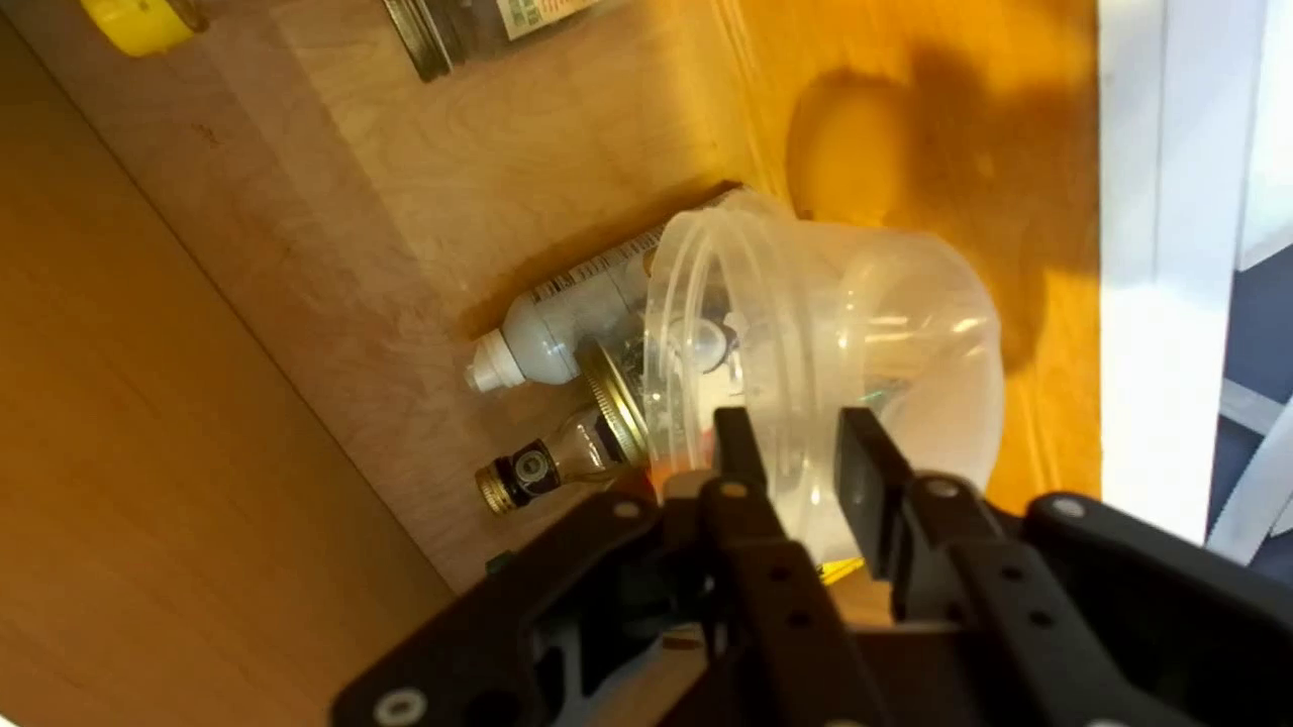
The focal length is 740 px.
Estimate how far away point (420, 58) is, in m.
0.314
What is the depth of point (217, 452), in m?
0.313
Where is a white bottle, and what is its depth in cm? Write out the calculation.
Pixel: (581, 304)
Edge pixels: (500, 387), (641, 234)
Apparent size = √((641 − 500)² + (387 − 234)²) = 208 px
True size ≈ 11.7 cm
Distance from the camera = focal length × true size / apparent size = 740 × 11.7 / 208 = 41.6 cm
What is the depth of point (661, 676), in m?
0.519
